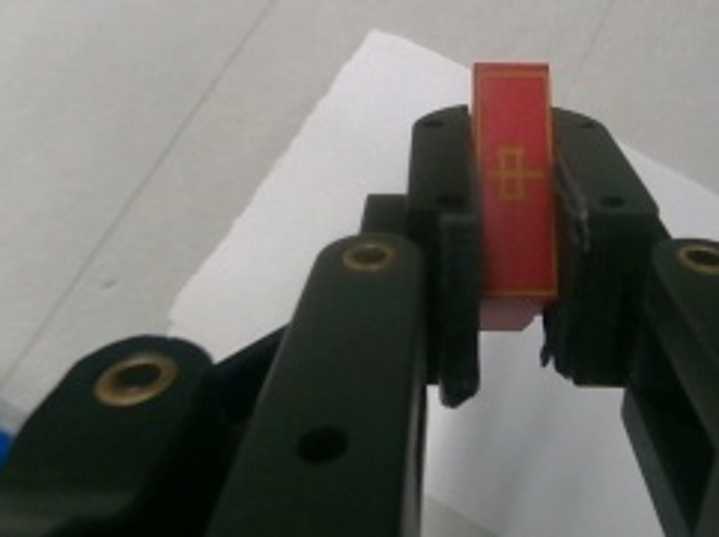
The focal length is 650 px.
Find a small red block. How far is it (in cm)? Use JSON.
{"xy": [514, 183], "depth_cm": 10.1}
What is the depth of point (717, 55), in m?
0.199
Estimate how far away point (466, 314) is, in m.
0.089
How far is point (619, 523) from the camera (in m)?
0.154
